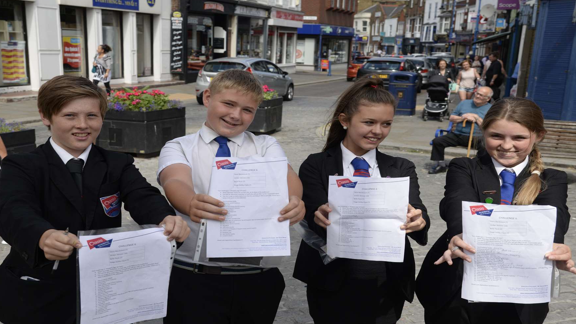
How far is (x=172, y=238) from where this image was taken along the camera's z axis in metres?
2.00

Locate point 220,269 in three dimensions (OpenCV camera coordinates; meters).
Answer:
(-0.31, 0.49, 2.32)

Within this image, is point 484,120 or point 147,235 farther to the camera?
point 484,120

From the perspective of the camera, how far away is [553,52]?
12450mm

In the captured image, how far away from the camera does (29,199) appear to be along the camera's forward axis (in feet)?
6.44

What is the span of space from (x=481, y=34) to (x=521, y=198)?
175 feet

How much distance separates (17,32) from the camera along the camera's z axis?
1664 centimetres

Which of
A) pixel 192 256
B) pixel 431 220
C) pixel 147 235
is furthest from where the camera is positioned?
pixel 431 220

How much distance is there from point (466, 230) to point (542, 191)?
507mm

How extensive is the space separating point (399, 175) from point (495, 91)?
68.2 ft

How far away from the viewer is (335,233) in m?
2.29

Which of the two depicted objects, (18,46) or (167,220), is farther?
(18,46)

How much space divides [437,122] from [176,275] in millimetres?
13738

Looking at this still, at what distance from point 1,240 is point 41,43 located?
44.9ft

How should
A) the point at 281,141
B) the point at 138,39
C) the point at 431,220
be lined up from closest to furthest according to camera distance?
1. the point at 431,220
2. the point at 281,141
3. the point at 138,39

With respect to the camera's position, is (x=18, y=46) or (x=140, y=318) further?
(x=18, y=46)

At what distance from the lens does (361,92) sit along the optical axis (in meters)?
2.60

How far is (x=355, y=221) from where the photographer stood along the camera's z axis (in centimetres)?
227

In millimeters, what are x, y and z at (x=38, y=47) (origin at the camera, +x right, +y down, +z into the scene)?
(-8300, -3814, 16862)

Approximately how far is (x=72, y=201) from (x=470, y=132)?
808 centimetres

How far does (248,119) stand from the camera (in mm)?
2414

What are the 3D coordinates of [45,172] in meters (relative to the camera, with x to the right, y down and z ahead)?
(-0.98, 0.04, 2.04)

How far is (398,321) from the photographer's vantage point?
3952 mm
